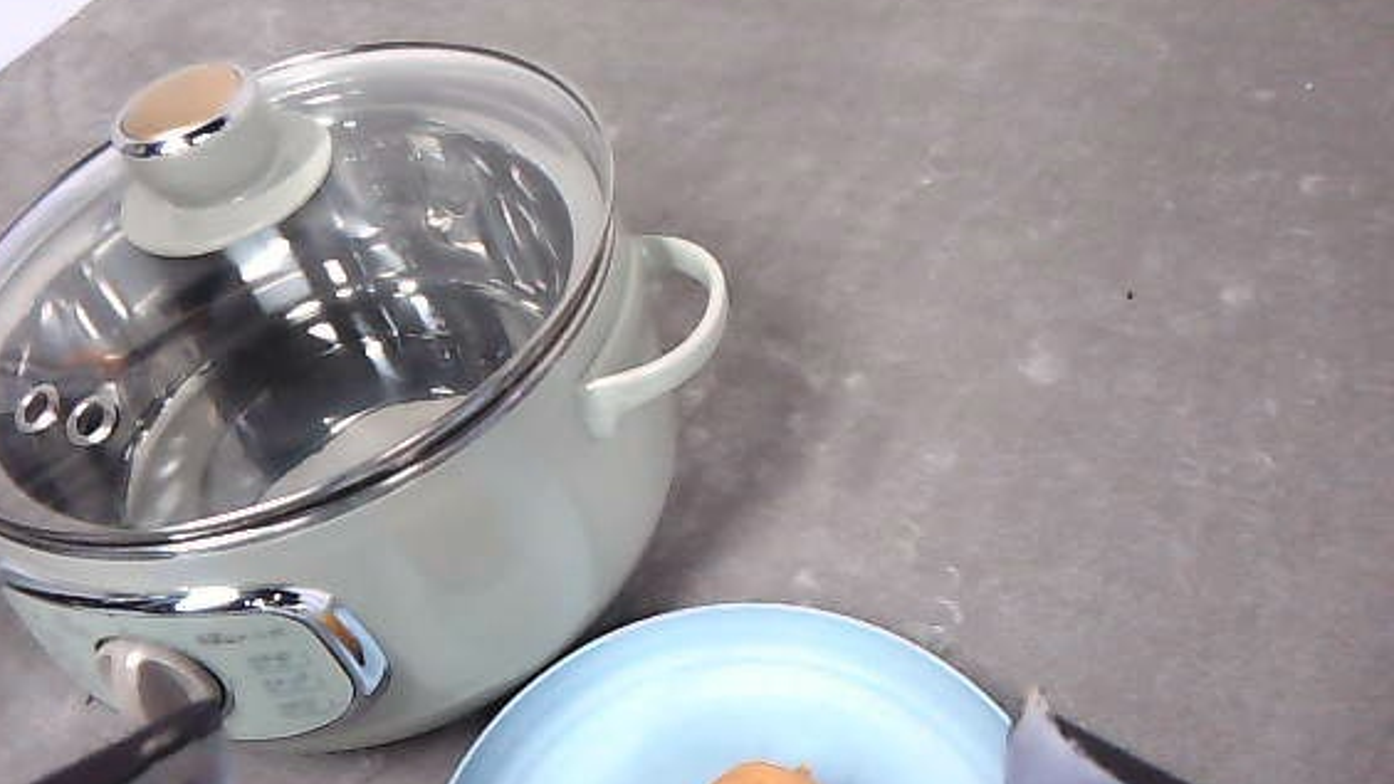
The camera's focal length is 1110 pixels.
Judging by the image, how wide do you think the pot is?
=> approximately 0.242 m
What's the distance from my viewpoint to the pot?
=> approximately 0.470 m
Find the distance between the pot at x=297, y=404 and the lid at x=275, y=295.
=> approximately 0.046 m
